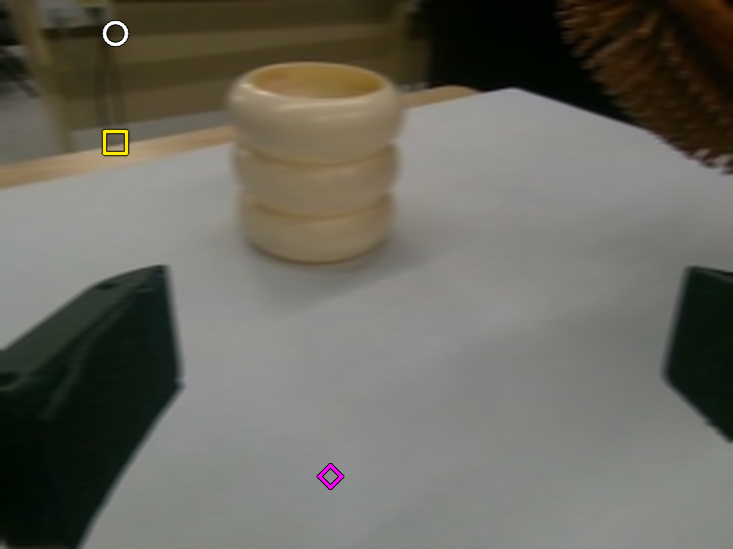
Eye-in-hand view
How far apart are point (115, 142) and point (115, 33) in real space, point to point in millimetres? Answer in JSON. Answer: {"result_mm": 302}
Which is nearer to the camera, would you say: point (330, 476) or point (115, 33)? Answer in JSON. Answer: {"result": "point (330, 476)"}
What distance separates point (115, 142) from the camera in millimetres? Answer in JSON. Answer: {"result_mm": 1470}
